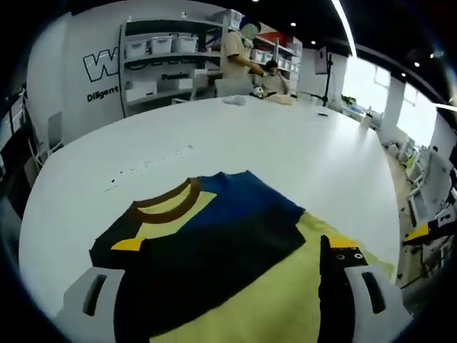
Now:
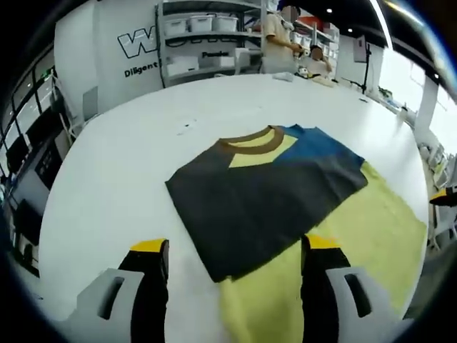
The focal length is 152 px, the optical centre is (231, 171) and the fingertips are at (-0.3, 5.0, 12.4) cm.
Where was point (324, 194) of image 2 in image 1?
[230, 273]
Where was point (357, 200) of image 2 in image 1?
[282, 269]
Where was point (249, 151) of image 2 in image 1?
[156, 218]
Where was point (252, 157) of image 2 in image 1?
[157, 227]
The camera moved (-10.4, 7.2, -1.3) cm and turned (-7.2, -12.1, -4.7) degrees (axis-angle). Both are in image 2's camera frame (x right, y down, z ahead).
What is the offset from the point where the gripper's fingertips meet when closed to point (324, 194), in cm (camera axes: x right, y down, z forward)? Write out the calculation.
In image 1: (230, 273)
Lens distortion: too large to triangulate
Depth ≈ 17.9 cm
Right of the camera ≈ 12.7 cm
Down from the camera ≈ 3.1 cm
Offset = (right, down, depth) - fingertips = (12.7, 3.1, 17.9) - (-0.3, 5.0, 12.4) = (13.0, -1.9, 5.5) cm
Would the fingertips close on that exact spot? no
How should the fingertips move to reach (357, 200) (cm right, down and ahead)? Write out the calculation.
In image 1: (282, 269)
Lens distortion: too large to triangulate
Depth ≈ 17.1 cm
Right of the camera ≈ 19.3 cm
Down from the camera ≈ 4.5 cm
Offset = (right, down, depth) - fingertips = (19.3, 4.5, 17.1) - (-0.3, 5.0, 12.4) = (19.6, -0.5, 4.7) cm
Would the fingertips close on that exact spot? no
